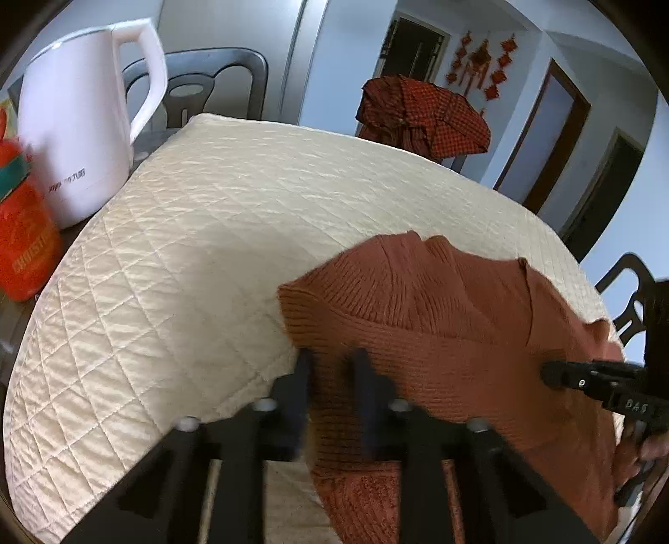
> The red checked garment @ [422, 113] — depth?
Approx. 66.8 cm
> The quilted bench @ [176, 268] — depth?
Approx. 15.0 cm
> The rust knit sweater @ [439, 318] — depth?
Approx. 16.0 cm
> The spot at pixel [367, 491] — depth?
Approx. 8.6 cm
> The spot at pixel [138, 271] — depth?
Approx. 14.0 cm
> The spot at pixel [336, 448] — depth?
Approx. 9.5 cm
